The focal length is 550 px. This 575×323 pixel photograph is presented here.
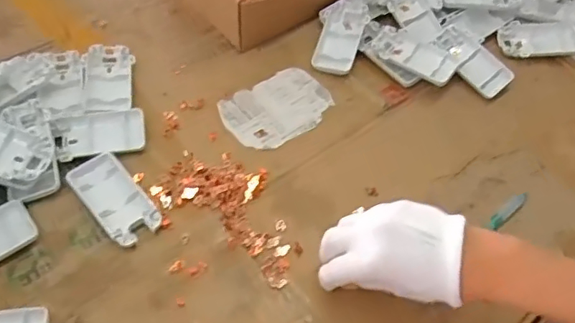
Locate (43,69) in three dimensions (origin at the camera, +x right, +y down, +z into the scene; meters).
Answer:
(-0.246, -0.092, 0.558)

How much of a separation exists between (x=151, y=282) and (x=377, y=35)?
36.5 cm

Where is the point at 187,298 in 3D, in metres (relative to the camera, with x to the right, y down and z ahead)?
(-0.082, 0.113, 0.459)

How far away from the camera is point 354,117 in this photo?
577mm

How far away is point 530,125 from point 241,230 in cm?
33.3

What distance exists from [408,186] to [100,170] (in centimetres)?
29.0

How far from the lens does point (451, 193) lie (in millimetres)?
536

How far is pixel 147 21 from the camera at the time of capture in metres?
0.635

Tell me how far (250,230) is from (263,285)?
0.169ft

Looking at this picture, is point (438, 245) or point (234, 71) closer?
point (438, 245)

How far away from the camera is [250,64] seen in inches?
24.20

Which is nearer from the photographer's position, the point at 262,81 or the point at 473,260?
the point at 473,260

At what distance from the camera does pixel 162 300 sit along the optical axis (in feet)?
1.500

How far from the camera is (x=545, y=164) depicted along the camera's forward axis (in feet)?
1.862

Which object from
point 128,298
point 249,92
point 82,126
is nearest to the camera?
point 128,298

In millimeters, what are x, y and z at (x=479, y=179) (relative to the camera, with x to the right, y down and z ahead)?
(191, 17, 549)

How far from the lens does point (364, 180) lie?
53.3 cm

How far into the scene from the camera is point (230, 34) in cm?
62.6

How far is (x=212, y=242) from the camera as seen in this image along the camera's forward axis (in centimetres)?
48.5

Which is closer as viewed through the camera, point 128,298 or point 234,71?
point 128,298

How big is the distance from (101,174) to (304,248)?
195mm

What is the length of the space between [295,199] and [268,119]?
4.01 inches

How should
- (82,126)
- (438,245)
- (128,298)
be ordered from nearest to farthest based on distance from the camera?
1. (438,245)
2. (128,298)
3. (82,126)
